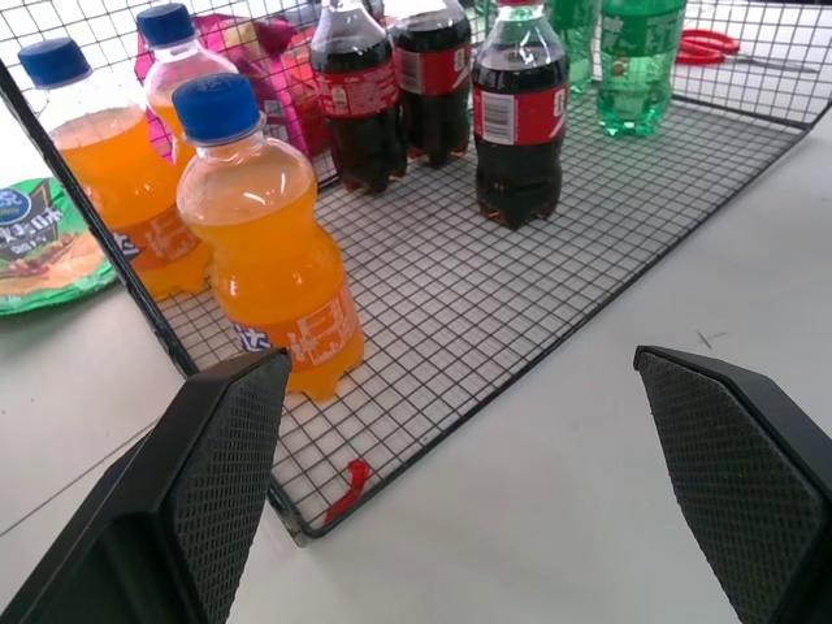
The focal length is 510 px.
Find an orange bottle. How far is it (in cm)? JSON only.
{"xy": [247, 195], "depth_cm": 20.1}
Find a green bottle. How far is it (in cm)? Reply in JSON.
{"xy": [640, 29], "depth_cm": 38.3}
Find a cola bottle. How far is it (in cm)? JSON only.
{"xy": [521, 65], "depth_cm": 29.8}
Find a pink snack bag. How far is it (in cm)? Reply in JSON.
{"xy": [252, 44], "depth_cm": 42.8}
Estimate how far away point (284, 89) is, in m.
0.424
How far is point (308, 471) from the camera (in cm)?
24.8
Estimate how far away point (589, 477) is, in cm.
22.5
